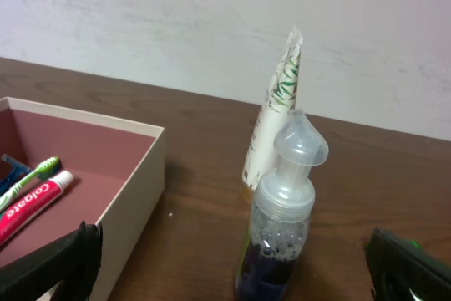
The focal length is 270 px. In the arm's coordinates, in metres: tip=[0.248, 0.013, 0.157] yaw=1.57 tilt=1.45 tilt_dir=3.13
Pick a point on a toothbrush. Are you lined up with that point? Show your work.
Toothbrush: at (47, 167)
Spot straight below the gripper: below the image
Error right in the image ≈ -0.214 m
Error up in the image ≈ 0.201 m
Image right, in the arm's axes = (cos(yaw), sin(yaw)) = (cos(1.57), sin(1.57)) = (0.001, 1.000)
Image up, in the arm's axes = (-sin(yaw), cos(yaw)) = (-1.000, 0.001)
Move = error right · image right + error up · image up = -0.214 · (0.001, 1.000) + 0.201 · (-1.000, 0.001) = (-0.201, -0.214) m
Target = tip + move = (0.248, 0.013) + (-0.201, -0.214) = (0.047, -0.201) m
Length of the move = √((-0.201)² + (-0.214)²) = 0.294 m
Lined up (within 0.02 m)? 0.294 ≥ 0.02, so no
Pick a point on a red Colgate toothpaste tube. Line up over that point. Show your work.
Red Colgate toothpaste tube: at (2, 227)
Spot straight below the gripper: below the image
Error right in the image ≈ -0.203 m
Error up in the image ≈ 0.111 m
Image right, in the arm's axes = (cos(yaw), sin(yaw)) = (cos(1.57), sin(1.57)) = (0.001, 1.000)
Image up, in the arm's axes = (-sin(yaw), cos(yaw)) = (-1.000, 0.001)
Move = error right · image right + error up · image up = -0.203 · (0.001, 1.000) + 0.111 · (-1.000, 0.001) = (-0.111, -0.203) m
Target = tip + move = (0.248, 0.013) + (-0.111, -0.203) = (0.137, -0.190) m
Length of the move = √((-0.111)² + (-0.203)²) = 0.231 m
Lined up before moving (within 0.02 m)? 0.231 ≥ 0.02, so no
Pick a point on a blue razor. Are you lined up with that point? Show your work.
Blue razor: at (21, 170)
Spot straight below the gripper: below the image
Error right in the image ≈ -0.243 m
Error up in the image ≈ 0.196 m
Image right, in the arm's axes = (cos(yaw), sin(yaw)) = (cos(1.57), sin(1.57)) = (0.001, 1.000)
Image up, in the arm's axes = (-sin(yaw), cos(yaw)) = (-1.000, 0.001)
Move = error right · image right + error up · image up = -0.243 · (0.001, 1.000) + 0.196 · (-1.000, 0.001) = (-0.196, -0.243) m
Target = tip + move = (0.248, 0.013) + (-0.196, -0.243) = (0.052, -0.230) m
Length of the move = √((-0.196)² + (-0.243)²) = 0.312 m
Lined up (within 0.02 m)? 0.312 ≥ 0.02, so no
